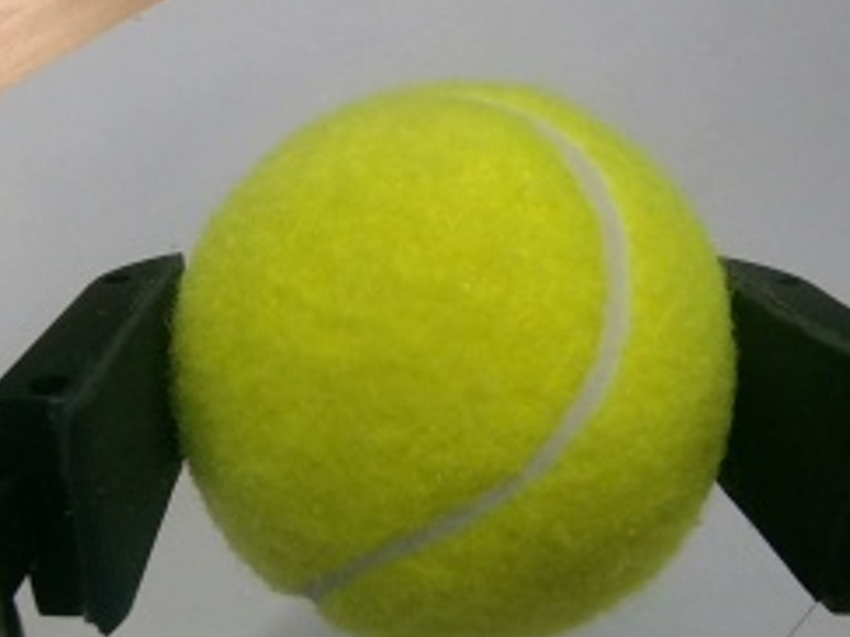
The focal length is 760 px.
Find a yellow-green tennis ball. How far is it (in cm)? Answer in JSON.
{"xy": [456, 327], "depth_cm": 7.8}
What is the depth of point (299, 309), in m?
0.083
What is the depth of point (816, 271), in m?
0.253
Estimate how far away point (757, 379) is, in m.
0.095
